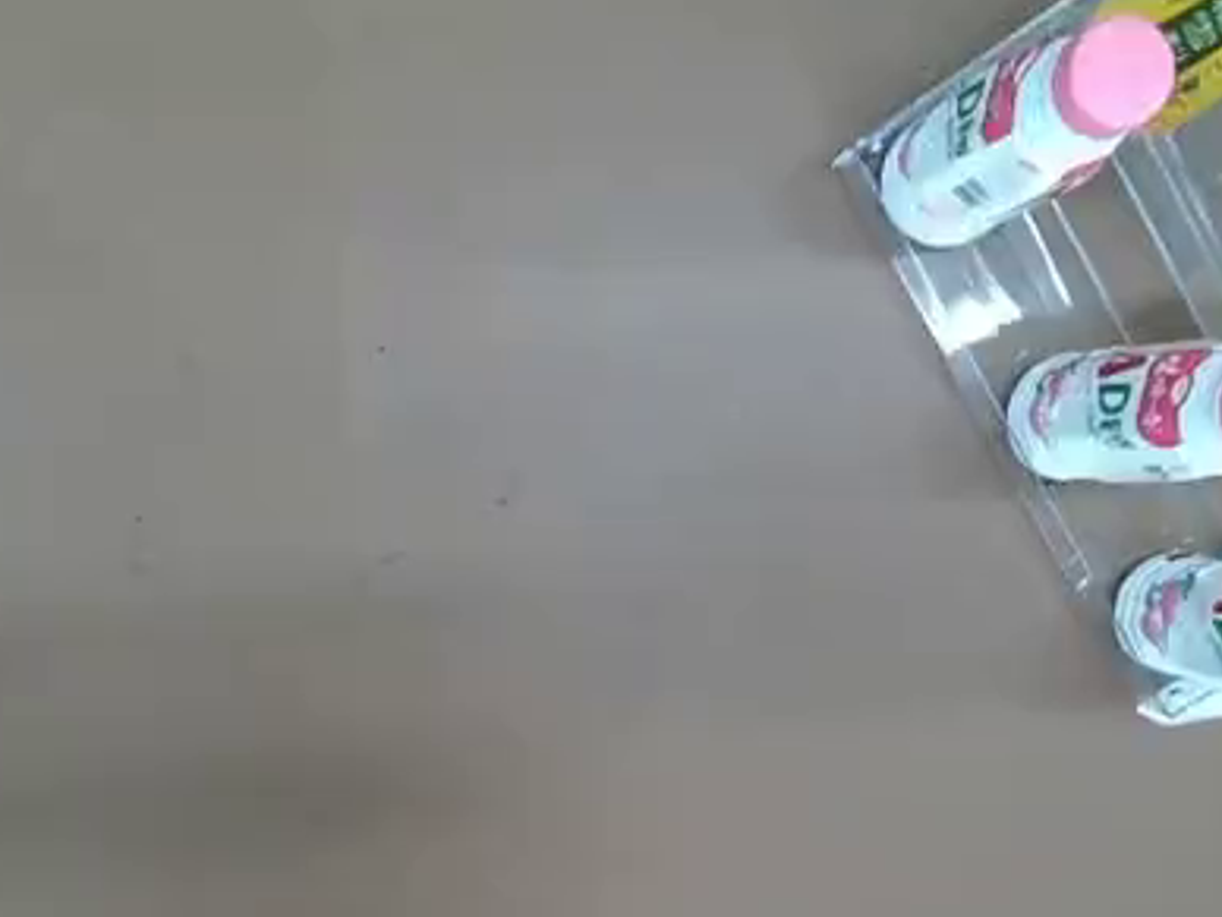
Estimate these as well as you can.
- Looking from the bottom of the picture upward, is the pink cap at [1113, 83] seen later than the bottle at [1182, 408]?
- yes
- Which side, right or left, should the arm veer to avoid clipping the pink cap at [1113, 83]?
- left
